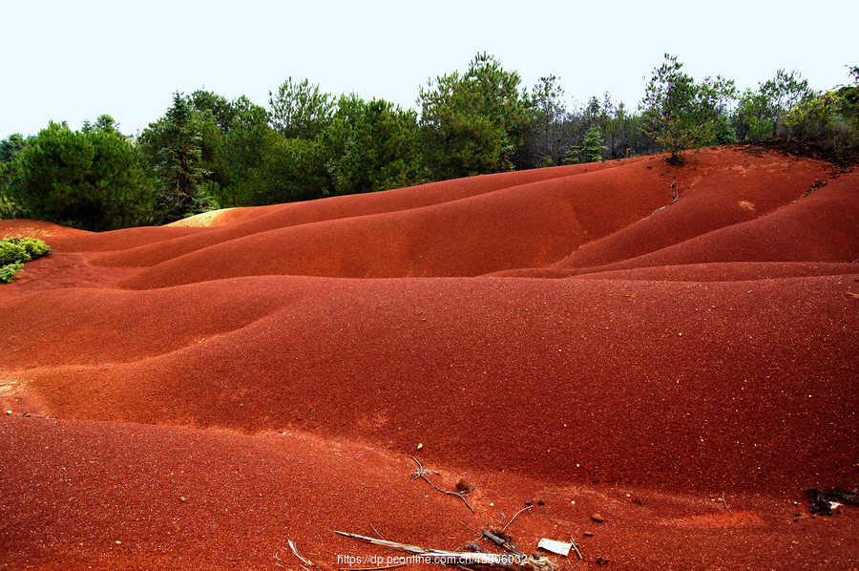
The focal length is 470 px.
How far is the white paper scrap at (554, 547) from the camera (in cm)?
313.3
